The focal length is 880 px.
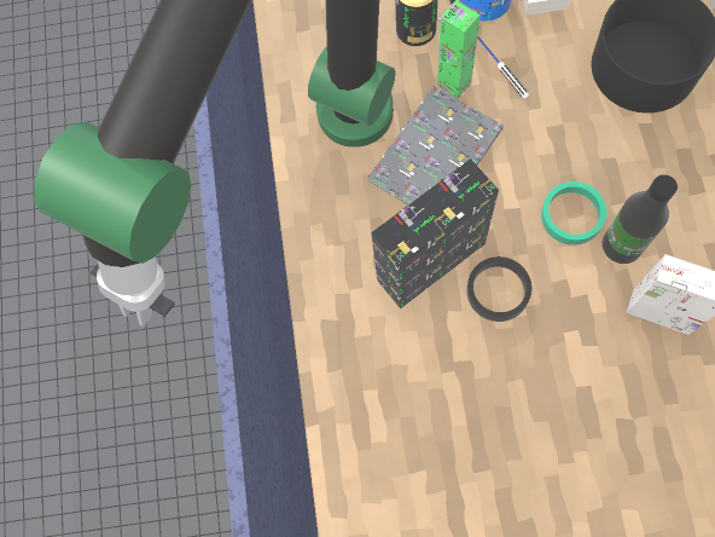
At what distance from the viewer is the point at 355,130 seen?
1.37 metres

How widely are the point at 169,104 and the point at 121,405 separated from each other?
5.106ft

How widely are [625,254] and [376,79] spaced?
437 mm

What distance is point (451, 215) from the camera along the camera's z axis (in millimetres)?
1120

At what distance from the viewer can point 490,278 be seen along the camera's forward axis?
132.1 centimetres

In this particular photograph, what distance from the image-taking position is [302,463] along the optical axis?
1675mm

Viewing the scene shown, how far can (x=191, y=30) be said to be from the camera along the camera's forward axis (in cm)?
74.8

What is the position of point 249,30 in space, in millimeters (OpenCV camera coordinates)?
(-237, -521, 1925)

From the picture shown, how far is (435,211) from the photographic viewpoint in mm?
1123

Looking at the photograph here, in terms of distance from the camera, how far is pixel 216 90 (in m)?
1.28

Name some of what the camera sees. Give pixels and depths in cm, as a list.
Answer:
- can [416,7]: 133.2 cm
- box [680,294]: 114.6 cm

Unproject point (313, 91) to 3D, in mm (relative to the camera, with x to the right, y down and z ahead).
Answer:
(-65, -262, 1303)

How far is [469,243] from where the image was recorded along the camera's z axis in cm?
126.3
